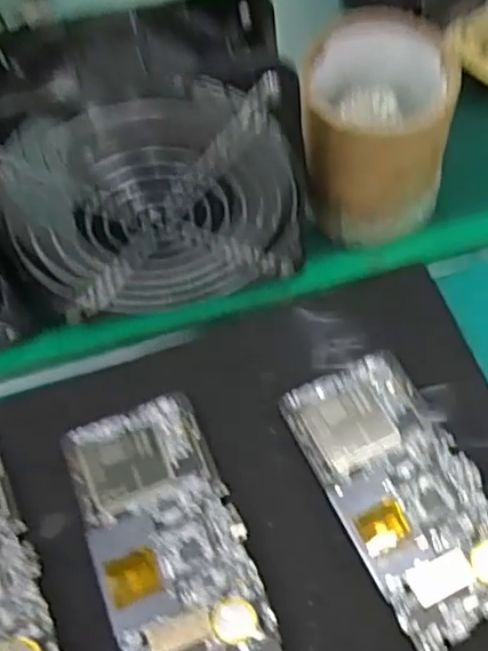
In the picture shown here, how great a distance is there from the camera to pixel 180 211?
13.85 inches

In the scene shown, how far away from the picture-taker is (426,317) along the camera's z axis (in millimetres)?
408

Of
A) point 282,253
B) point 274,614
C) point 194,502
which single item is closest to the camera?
point 274,614

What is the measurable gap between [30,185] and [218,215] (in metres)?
0.088

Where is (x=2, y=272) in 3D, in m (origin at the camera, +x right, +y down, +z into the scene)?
(-0.120, -0.024, 0.368)

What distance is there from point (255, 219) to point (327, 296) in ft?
0.250

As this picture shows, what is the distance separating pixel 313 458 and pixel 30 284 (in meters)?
0.174

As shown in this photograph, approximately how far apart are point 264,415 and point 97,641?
148mm

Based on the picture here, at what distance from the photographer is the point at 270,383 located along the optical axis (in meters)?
0.406

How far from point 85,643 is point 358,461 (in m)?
0.161

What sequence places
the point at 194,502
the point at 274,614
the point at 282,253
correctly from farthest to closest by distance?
the point at 282,253
the point at 194,502
the point at 274,614

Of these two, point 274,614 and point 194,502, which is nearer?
point 274,614

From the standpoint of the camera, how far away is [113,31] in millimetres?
309

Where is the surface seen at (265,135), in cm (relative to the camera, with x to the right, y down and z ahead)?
(1.1, -8.2, 32.2)

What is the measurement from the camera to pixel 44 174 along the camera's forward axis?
0.329 meters

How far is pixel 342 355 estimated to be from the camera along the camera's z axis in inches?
11.70

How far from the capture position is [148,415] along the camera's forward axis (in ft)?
1.265

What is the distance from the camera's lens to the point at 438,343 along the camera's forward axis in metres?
0.396

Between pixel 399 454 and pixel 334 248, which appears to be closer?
pixel 399 454

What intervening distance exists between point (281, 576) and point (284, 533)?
0.022 m

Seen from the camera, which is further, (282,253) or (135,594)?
(282,253)

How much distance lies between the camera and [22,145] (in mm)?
319

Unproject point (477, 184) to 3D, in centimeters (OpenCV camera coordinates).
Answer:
(14.9, -8.8, 44.8)
